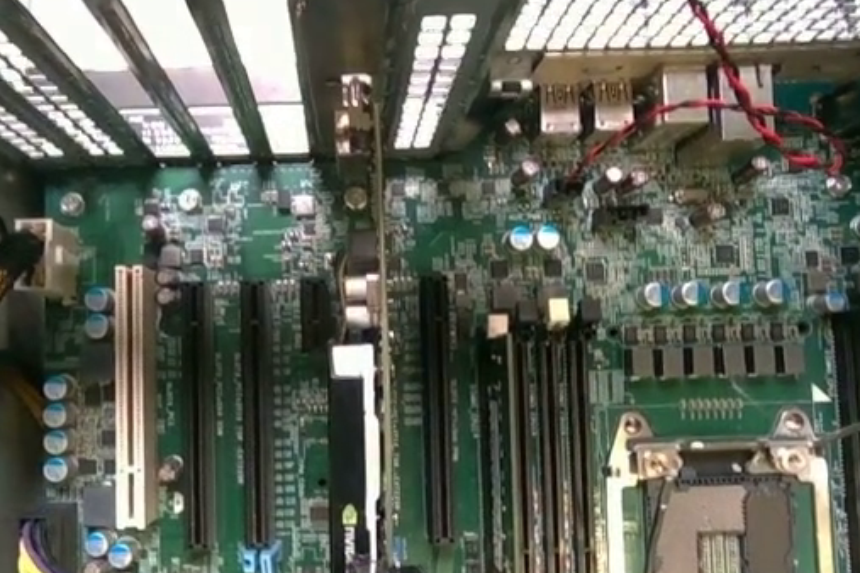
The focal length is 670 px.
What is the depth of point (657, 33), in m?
0.193
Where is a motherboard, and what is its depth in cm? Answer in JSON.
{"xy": [608, 382], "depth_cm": 23.0}
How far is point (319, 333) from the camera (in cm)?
22.9
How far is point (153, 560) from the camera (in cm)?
22.7
